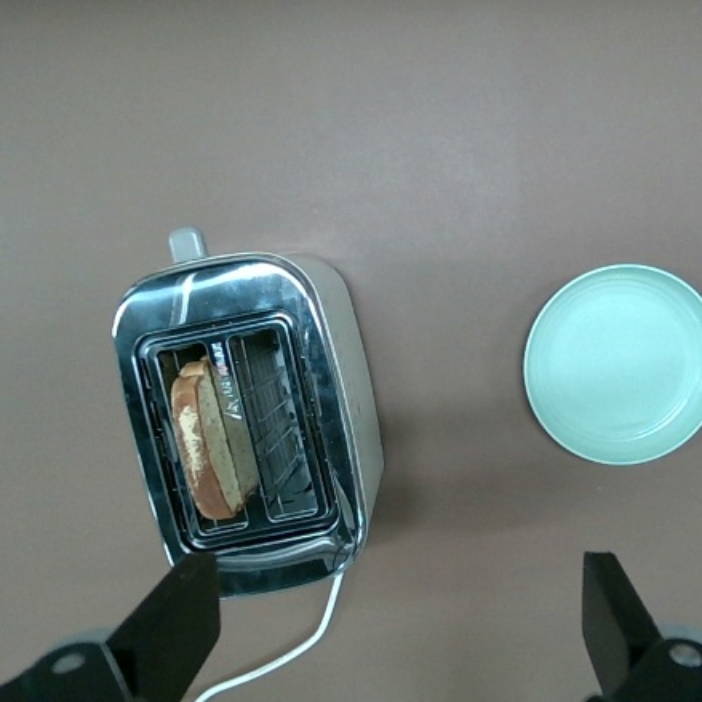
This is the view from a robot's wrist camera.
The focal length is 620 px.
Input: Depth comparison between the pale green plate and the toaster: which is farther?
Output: pale green plate
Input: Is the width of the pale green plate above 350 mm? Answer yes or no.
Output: No
